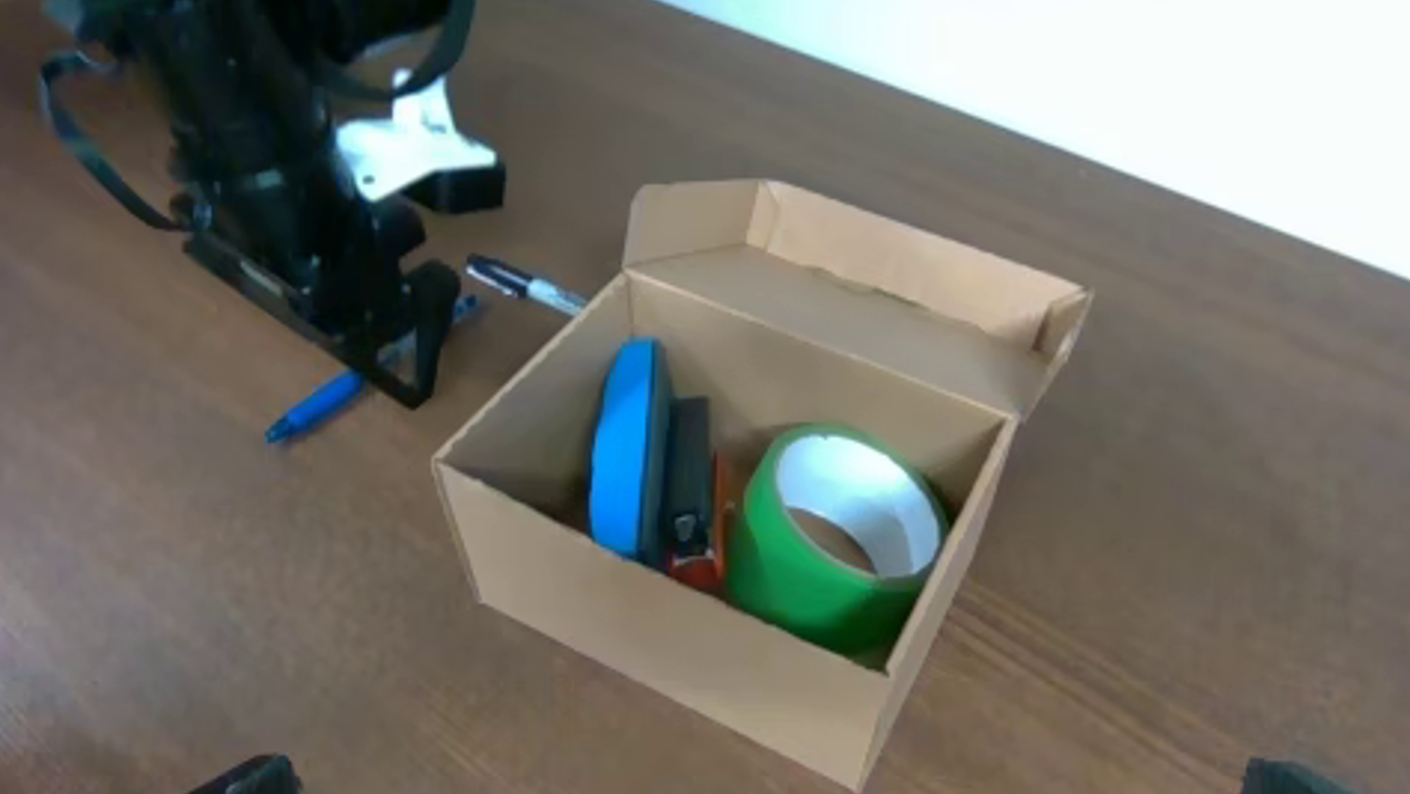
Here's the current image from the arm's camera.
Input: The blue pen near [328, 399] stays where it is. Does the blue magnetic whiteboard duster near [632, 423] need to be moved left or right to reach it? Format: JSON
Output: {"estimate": "left"}
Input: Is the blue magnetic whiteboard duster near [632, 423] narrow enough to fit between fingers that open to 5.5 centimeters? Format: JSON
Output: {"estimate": true}
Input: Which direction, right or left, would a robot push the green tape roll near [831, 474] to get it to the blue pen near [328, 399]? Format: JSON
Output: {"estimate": "left"}
